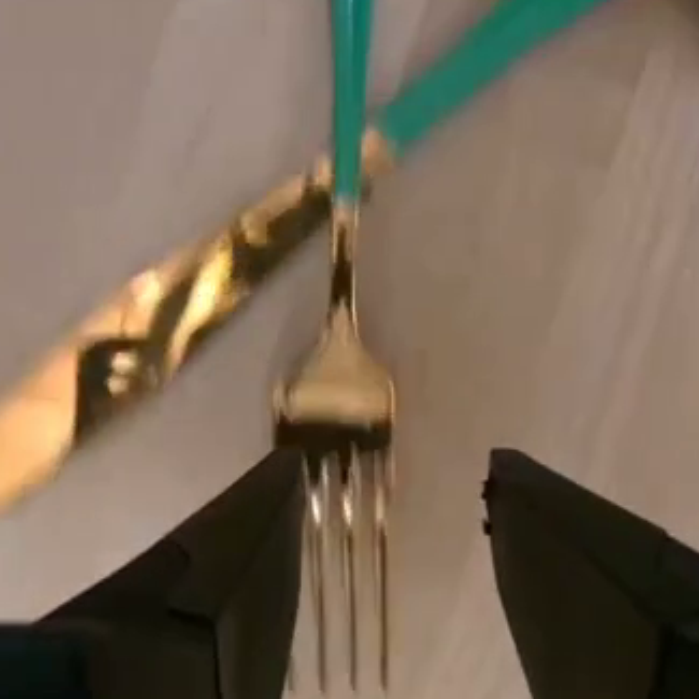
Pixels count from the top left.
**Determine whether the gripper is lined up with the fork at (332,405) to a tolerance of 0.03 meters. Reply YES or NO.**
YES

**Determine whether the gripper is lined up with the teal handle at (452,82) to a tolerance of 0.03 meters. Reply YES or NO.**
NO

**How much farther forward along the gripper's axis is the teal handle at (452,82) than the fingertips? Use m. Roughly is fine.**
I'd say 0.05 meters.

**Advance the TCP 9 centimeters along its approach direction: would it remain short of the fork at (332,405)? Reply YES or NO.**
NO

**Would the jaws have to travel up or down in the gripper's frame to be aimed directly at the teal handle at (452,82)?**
It's up in the gripper's frame.

